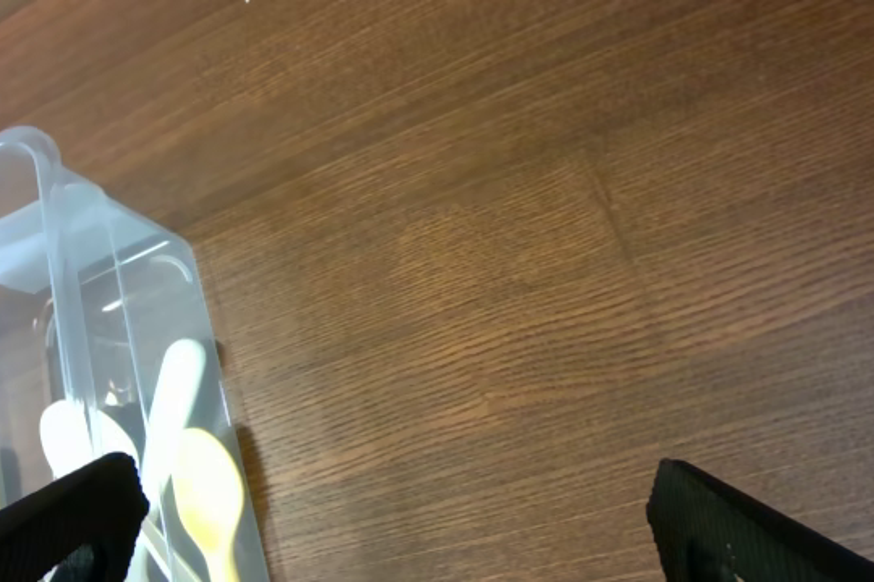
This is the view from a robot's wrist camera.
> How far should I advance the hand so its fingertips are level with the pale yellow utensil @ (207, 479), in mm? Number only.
106
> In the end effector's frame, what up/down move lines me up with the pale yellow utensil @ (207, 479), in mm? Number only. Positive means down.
104
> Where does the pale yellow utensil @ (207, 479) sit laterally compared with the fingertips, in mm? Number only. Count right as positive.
-85
